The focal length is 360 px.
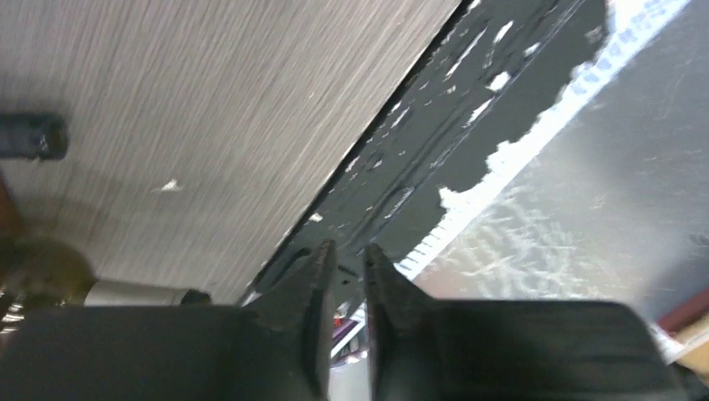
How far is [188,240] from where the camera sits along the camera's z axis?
12.05 inches

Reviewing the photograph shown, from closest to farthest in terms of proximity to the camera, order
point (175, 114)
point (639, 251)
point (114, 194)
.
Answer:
point (175, 114), point (114, 194), point (639, 251)

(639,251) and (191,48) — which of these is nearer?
(191,48)

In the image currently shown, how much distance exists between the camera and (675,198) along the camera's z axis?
34.8cm

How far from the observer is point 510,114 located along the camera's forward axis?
0.278 metres

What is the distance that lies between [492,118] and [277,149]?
0.546 ft

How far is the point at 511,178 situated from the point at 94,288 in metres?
0.321

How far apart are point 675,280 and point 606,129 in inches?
10.17

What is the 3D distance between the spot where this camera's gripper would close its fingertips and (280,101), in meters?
0.145

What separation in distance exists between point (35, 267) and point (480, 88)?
12.57 inches

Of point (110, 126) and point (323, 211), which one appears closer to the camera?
point (110, 126)

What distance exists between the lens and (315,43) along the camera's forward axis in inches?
9.28

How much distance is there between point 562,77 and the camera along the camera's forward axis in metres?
0.267

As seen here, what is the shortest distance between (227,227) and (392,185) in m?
0.143

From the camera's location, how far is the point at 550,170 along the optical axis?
311mm

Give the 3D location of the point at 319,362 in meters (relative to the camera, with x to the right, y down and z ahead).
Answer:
(-0.008, 0.037, 0.083)

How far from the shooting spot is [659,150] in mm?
315

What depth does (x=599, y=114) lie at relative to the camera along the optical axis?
0.945 feet

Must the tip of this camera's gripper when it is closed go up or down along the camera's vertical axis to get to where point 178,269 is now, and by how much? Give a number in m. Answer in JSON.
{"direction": "down", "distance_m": 0.042}

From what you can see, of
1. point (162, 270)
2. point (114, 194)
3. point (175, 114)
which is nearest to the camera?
point (175, 114)

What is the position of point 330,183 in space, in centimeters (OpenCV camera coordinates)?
(-1.9, -1.6, 29.9)

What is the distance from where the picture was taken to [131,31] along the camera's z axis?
0.218 metres

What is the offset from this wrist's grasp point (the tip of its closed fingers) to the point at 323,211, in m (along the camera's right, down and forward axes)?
(-0.024, -0.010, 0.157)

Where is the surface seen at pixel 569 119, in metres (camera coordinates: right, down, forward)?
(0.172, -0.067, 0.286)

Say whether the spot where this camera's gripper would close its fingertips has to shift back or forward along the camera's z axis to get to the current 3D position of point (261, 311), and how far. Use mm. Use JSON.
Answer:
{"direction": "back", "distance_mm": 73}

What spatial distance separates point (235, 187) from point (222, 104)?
66mm
